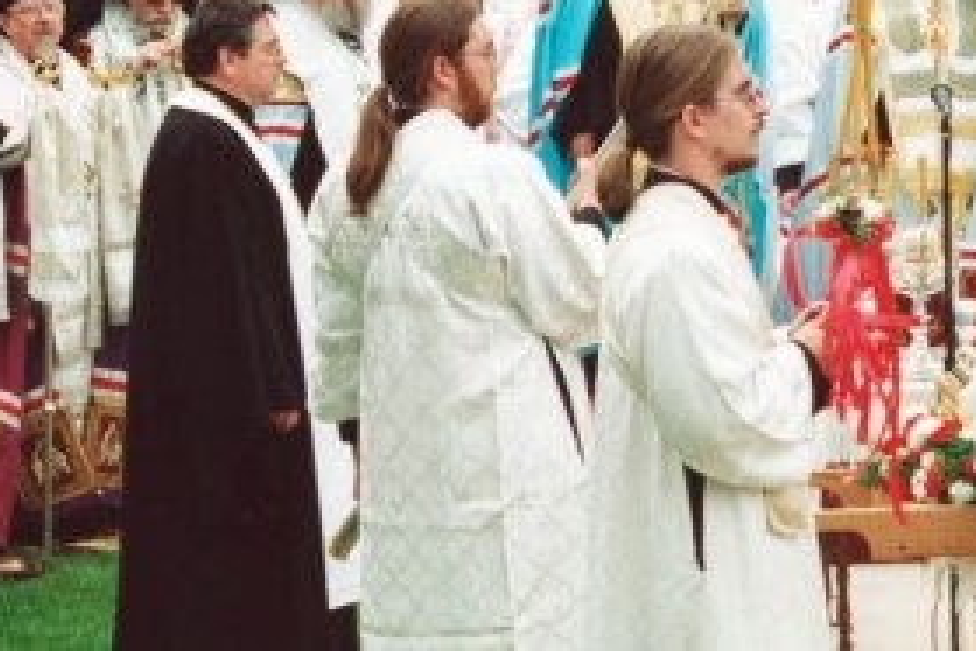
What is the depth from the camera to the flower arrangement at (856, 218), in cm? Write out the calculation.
Edge pixels: (811, 221), (892, 221)
Physical size parallel to the image plane ≈ 19.9 cm
Size in the image = 892 − 811 = 81 px
Focal length ≈ 2870 px
Distance = focal length × physical size / size in the image = 2870 × 19.9 / 81 = 705.1 cm
